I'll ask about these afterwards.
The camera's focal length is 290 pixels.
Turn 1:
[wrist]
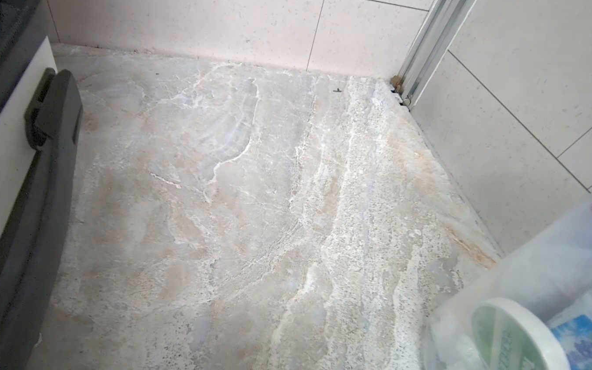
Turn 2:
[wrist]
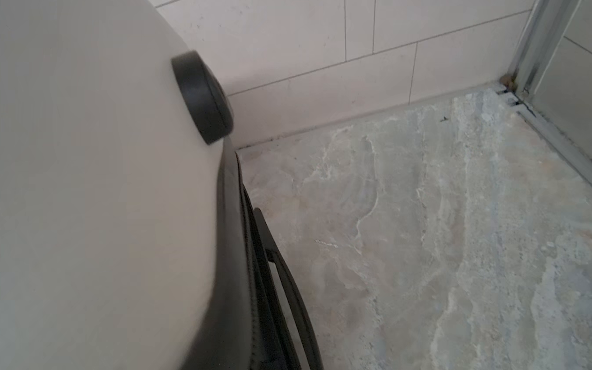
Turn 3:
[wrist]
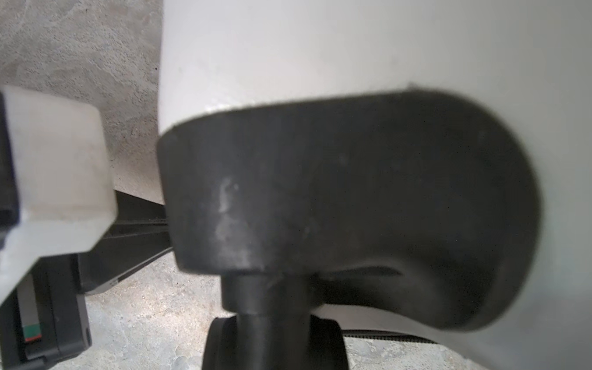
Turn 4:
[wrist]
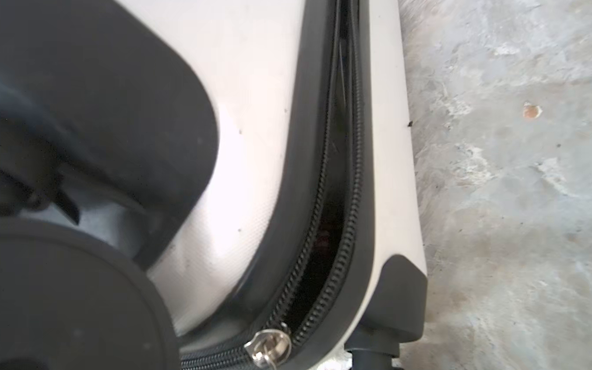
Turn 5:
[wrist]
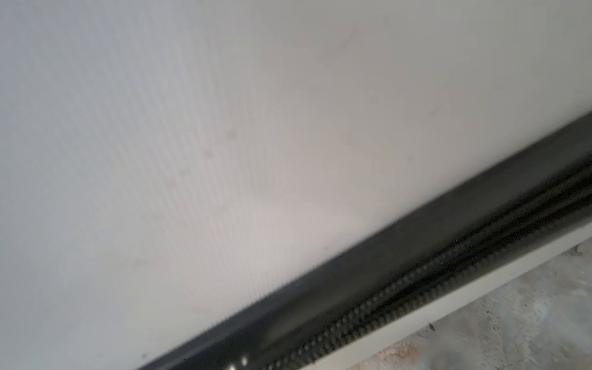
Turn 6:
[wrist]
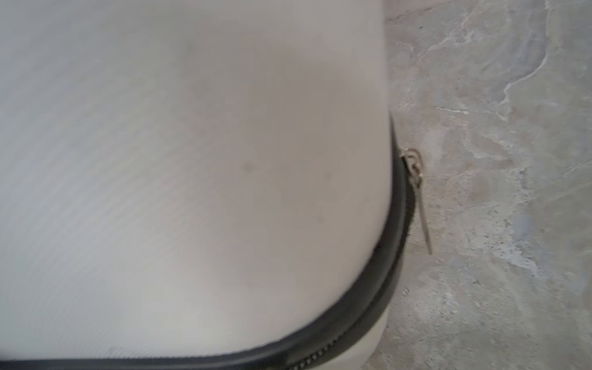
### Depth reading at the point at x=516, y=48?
314 millimetres

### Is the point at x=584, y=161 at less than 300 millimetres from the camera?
Yes

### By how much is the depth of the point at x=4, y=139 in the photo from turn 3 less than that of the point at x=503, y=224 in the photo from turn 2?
273 millimetres

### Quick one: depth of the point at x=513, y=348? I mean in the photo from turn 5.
172 millimetres

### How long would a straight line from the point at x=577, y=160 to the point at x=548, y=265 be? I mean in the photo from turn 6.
81 millimetres

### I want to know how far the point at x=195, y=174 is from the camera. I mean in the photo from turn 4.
72 millimetres

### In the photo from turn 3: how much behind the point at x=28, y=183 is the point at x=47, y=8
242 millimetres

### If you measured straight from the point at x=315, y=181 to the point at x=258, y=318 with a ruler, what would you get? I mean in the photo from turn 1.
134 millimetres

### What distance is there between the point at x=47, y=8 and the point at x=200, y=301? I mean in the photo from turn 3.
317 millimetres

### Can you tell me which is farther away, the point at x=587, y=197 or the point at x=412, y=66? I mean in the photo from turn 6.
The point at x=412, y=66

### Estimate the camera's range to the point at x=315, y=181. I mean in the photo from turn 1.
275 millimetres

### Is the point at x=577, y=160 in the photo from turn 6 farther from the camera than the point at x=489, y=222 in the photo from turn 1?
No

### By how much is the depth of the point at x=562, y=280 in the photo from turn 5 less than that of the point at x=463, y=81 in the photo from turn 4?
52 millimetres

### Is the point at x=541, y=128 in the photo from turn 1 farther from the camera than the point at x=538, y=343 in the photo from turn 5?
Yes

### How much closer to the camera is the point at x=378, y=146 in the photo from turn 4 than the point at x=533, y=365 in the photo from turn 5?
35 millimetres

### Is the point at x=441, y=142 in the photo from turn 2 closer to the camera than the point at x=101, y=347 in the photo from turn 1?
No

